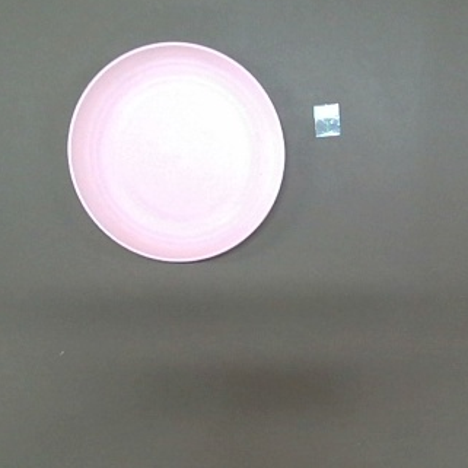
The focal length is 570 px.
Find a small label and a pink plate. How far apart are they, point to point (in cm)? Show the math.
Small label: at (327, 123), depth: about 54.3 cm
Pink plate: at (175, 145), depth: about 53.7 cm
Difference across the image: about 14.6 cm
Depth difference = 54.3 - 53.7 = 0.6 cm
Distance = sqrt(difference across the image^2 + depth difference^2) = sqrt(14.6^2 + 0.6^2) = 14.6 cm
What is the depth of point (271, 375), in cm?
58.0
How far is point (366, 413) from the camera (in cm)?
58.9
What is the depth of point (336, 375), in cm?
58.2
